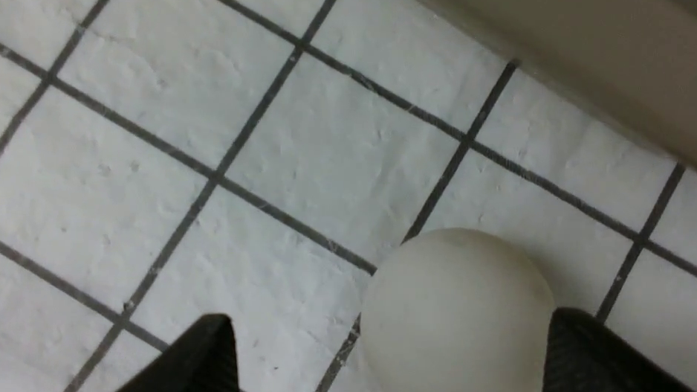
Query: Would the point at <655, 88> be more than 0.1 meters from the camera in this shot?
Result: no
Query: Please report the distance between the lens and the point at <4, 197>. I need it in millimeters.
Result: 163 millimeters
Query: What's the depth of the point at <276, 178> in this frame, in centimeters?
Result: 16.4 centimeters
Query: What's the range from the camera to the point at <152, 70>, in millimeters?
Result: 167 millimeters
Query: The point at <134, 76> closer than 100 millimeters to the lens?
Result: no
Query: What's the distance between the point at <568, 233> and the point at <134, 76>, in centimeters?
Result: 11.2 centimeters
